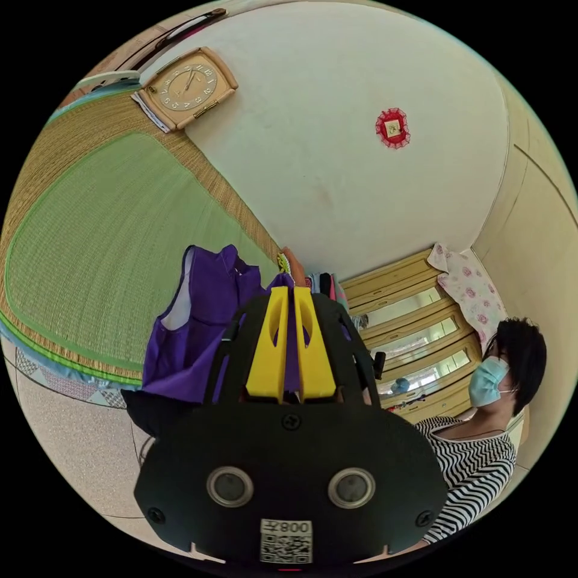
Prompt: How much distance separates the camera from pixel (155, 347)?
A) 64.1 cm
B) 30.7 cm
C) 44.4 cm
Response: B) 30.7 cm

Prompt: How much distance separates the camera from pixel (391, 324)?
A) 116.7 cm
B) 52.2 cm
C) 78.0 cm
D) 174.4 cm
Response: D) 174.4 cm

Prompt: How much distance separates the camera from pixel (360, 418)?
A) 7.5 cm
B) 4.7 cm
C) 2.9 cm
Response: B) 4.7 cm

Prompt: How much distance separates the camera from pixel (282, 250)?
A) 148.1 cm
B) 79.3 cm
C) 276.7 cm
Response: A) 148.1 cm

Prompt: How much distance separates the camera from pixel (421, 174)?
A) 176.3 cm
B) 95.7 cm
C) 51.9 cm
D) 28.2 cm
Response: B) 95.7 cm

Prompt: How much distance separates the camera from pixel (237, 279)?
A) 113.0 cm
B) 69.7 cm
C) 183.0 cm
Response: B) 69.7 cm

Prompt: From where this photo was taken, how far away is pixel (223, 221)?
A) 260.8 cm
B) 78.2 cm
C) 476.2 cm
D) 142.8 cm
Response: B) 78.2 cm

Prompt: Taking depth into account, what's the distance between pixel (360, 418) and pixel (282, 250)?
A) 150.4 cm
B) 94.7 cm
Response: A) 150.4 cm

